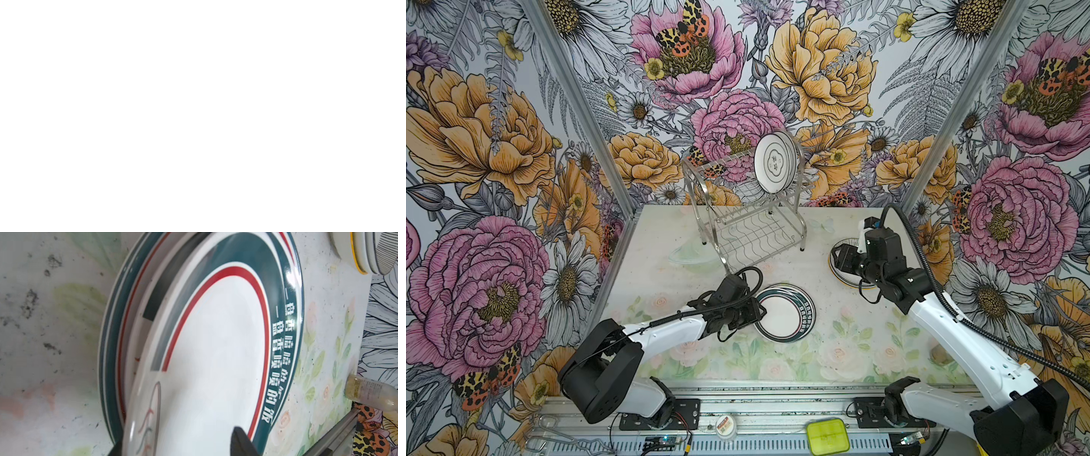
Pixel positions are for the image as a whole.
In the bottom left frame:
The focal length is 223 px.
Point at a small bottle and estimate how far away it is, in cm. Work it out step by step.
Position in the image: (376, 396)
Edge pixels: (374, 407), (382, 382)
Size in the image = √((382 − 374)² + (407 − 382)²) = 26 px
Physical size ≈ 4.8 cm
Depth = focal length × physical size ÷ size in the image = 223 × 4.8 ÷ 26 = 41.2 cm
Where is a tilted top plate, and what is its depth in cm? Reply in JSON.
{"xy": [217, 348], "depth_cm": 13.8}
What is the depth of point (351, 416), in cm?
55.5
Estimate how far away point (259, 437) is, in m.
0.188
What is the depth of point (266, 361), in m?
0.182
